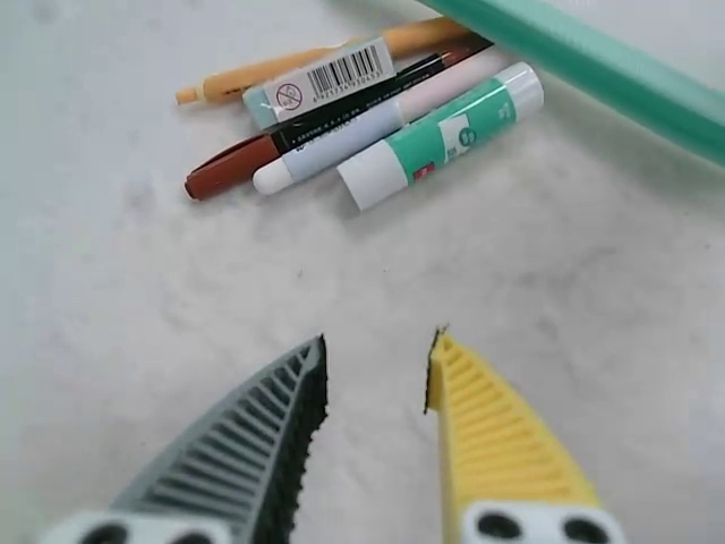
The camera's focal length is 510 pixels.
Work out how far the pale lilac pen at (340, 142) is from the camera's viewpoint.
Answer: Approx. 21.2cm
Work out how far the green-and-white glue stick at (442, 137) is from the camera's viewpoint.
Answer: Approx. 19.6cm
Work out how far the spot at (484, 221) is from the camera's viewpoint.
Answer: Approx. 20.3cm
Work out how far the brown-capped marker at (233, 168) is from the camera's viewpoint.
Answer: Approx. 21.5cm
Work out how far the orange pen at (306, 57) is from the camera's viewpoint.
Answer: Approx. 22.2cm
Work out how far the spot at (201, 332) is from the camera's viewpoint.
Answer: Approx. 20.9cm
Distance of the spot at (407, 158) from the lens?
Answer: Approx. 19.6cm
